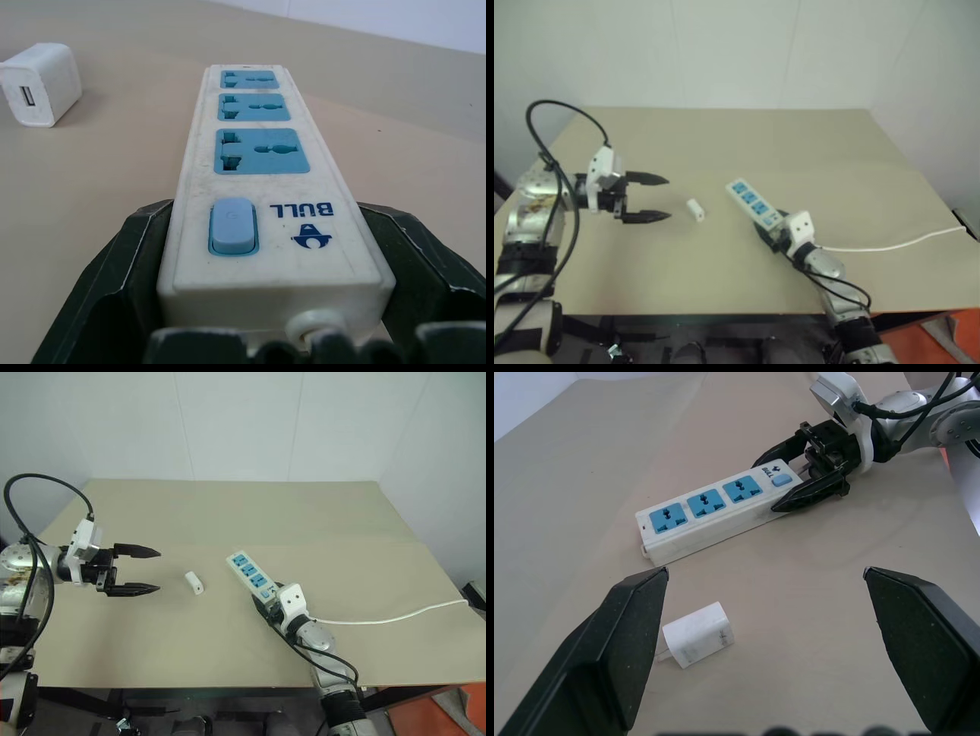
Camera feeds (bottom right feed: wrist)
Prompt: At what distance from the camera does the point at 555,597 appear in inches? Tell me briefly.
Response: Approximately 11.2 inches.

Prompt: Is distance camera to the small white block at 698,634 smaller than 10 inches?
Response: yes

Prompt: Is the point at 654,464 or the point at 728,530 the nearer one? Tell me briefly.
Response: The point at 728,530, I think.

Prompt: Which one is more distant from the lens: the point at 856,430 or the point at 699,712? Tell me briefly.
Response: The farther one is the point at 856,430.

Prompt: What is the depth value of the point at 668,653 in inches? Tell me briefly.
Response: The camera is 9.0 inches from the point at 668,653.

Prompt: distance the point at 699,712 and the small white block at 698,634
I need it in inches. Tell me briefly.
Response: Roughly 2.1 inches in a straight line.

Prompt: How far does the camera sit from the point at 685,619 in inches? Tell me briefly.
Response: I'd say 8.2 inches.

